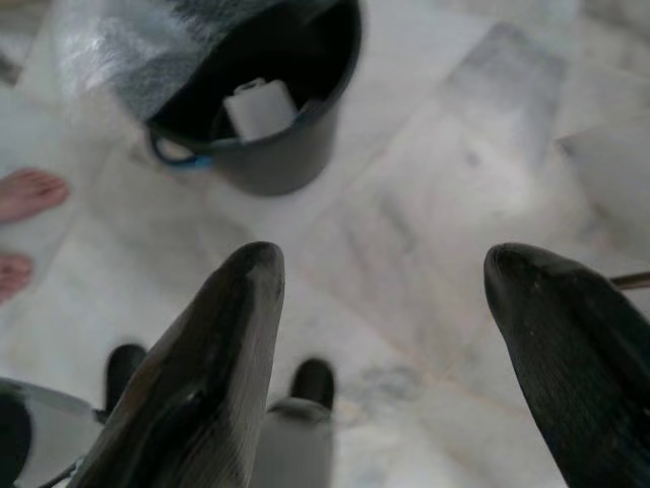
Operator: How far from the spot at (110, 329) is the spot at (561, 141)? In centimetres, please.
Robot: 84.6 centimetres.
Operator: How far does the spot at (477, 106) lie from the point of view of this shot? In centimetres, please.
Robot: 72.4 centimetres.
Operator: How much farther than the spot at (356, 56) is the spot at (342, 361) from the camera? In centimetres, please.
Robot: 23.3 centimetres.
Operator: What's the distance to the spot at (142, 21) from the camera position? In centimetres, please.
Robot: 43.0 centimetres.
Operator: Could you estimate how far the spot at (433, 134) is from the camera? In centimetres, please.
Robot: 71.7 centimetres.
